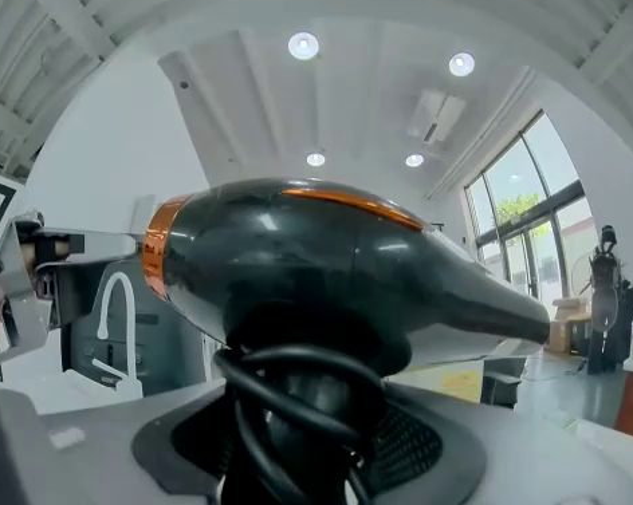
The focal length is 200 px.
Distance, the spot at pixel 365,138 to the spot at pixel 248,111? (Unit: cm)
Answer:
about 320.7cm
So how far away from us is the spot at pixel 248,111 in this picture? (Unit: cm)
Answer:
about 485.4cm
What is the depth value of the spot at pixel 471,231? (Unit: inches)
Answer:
about 203.7in
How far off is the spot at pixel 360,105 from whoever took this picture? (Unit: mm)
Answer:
about 4312mm
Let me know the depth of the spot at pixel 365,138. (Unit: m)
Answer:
about 5.226m
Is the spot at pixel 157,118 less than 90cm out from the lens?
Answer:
no
